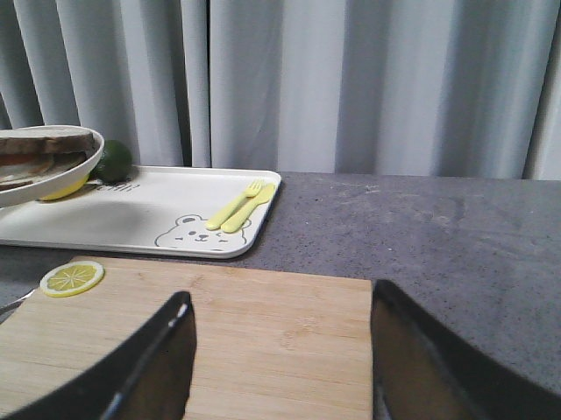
In the image, the sideways direction toward the round white plate at (x=28, y=192) for the gripper is left.
Relative to the sandwich at (x=36, y=153), the gripper is on the right.
